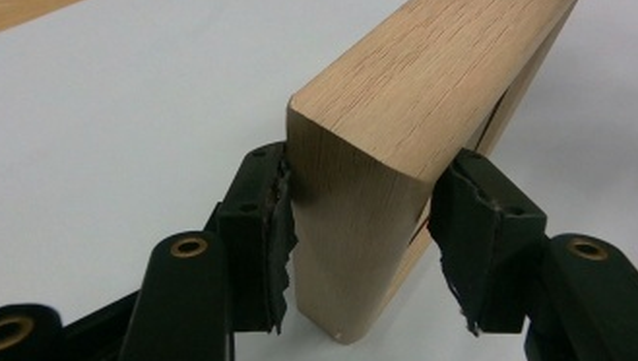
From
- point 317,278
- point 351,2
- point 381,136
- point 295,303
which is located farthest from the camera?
point 351,2

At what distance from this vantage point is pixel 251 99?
24.6 cm

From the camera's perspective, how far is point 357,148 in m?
0.074

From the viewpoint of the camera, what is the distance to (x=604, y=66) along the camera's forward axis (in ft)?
0.898

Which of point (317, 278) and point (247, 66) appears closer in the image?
point (317, 278)

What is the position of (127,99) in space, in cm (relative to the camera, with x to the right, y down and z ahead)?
(-11.1, -4.7, 24.3)

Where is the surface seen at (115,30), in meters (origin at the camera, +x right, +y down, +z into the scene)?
(-0.136, -0.101, 0.278)

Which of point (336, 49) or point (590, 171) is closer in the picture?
point (590, 171)

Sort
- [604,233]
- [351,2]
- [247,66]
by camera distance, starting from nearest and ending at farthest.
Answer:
[604,233] → [247,66] → [351,2]

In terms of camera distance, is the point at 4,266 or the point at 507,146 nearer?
the point at 4,266

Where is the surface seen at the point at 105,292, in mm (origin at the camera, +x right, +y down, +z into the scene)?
(-90, 47, 181)

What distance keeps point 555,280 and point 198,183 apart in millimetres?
178

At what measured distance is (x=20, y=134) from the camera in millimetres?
226

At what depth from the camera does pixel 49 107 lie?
0.781 feet

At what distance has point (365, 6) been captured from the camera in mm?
302

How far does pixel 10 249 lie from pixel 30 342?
0.559 ft

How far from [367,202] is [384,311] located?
4.29 inches

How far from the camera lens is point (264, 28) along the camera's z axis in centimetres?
28.4

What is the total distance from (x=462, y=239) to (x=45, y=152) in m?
0.222

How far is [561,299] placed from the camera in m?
0.060

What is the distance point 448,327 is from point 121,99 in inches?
8.30

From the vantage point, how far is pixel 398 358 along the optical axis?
0.169 m

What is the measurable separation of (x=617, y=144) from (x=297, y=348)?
0.210 m
